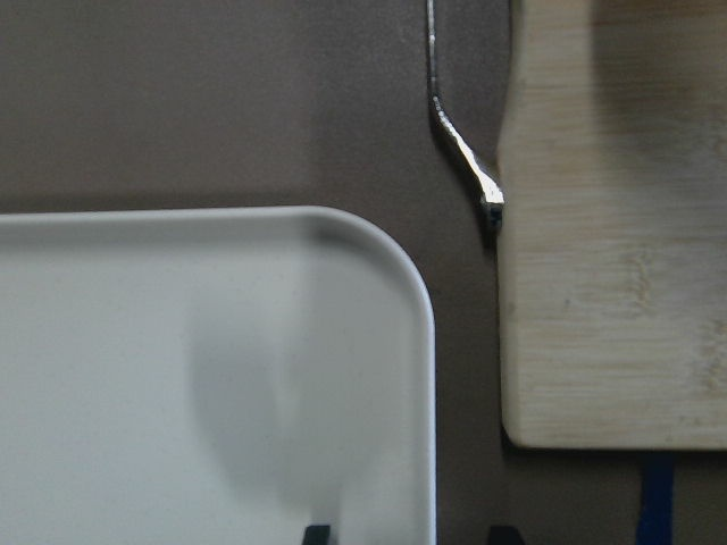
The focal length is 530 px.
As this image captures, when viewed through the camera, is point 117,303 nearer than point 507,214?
No

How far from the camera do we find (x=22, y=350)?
6.54 inches

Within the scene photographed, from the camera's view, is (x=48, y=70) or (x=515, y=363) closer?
(x=515, y=363)

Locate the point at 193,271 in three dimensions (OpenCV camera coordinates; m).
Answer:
(-0.052, 0.000, 0.159)

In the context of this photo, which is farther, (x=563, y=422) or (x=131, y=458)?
(x=131, y=458)

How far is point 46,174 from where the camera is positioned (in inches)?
6.56

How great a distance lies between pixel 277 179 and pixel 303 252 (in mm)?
24

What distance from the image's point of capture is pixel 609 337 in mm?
134

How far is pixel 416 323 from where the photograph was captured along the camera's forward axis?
0.150m

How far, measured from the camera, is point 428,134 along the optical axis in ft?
0.496

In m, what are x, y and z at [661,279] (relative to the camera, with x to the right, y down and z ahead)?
(0.074, 0.002, 0.132)

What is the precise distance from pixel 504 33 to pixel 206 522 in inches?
6.64

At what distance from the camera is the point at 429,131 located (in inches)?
5.95

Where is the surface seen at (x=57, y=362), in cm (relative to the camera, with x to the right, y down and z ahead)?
(-9.7, 2.9, 16.5)

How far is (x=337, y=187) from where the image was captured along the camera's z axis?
0.510 ft

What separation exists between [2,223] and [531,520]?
0.589ft

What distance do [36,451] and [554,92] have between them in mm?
187

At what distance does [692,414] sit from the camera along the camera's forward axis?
0.132 metres

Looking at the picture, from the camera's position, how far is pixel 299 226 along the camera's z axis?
0.497 ft

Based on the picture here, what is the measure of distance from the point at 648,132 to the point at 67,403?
0.184m

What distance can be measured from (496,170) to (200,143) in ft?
0.290
